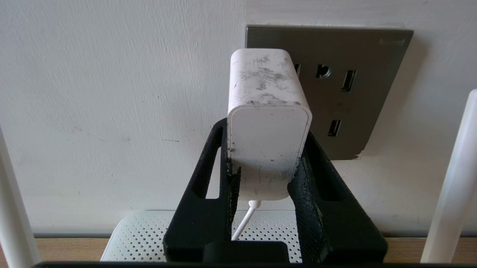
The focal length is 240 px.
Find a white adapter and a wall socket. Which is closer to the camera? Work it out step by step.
White adapter: at (269, 117), depth ≈ 8.6 cm
Wall socket: at (347, 58), depth ≈ 13.1 cm
Comparison: 8.6 < 13.1
Closer to the camera: white adapter
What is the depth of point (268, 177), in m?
0.106
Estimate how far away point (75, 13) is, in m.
0.126
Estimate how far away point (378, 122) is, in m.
0.164
